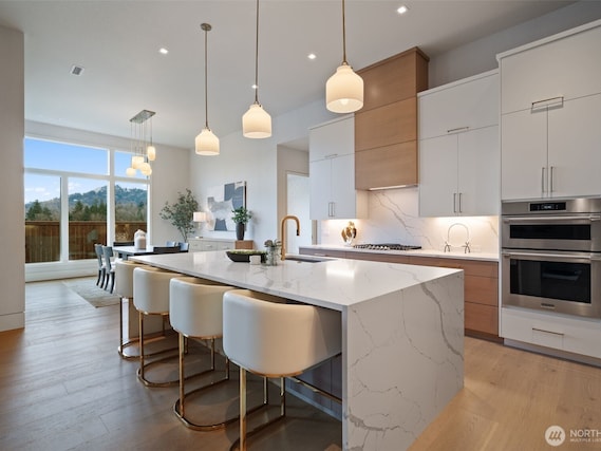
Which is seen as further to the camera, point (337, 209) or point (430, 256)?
point (337, 209)

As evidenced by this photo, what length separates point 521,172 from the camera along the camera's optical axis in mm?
2744

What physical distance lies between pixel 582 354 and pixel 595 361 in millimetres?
106

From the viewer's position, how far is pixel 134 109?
5.67 meters

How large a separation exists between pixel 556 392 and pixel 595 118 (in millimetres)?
2076

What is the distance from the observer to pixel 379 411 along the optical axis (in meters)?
1.37

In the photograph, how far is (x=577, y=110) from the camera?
2481mm

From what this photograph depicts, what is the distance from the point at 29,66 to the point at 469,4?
5.33 meters

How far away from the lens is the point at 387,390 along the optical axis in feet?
4.64

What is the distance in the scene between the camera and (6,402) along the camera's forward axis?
202 cm

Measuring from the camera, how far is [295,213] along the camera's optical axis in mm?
7357

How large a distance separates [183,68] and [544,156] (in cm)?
423

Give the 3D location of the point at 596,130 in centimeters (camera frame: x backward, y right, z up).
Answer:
(-240, 231, 74)

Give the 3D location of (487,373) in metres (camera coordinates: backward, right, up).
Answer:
(-2.36, 1.43, -1.13)

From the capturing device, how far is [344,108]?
2178 mm

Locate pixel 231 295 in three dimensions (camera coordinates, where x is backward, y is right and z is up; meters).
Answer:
(-1.47, -0.32, -0.33)

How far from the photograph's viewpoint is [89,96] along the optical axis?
510cm

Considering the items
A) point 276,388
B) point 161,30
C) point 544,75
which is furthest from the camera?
point 161,30

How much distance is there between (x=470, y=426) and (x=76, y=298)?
18.0 feet

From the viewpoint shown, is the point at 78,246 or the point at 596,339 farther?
the point at 78,246

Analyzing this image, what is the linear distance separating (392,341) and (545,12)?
3.62 meters

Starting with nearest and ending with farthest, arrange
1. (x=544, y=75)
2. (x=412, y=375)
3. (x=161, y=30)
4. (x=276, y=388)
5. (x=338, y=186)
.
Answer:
(x=412, y=375) < (x=276, y=388) < (x=544, y=75) < (x=161, y=30) < (x=338, y=186)

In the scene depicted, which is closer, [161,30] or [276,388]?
[276,388]
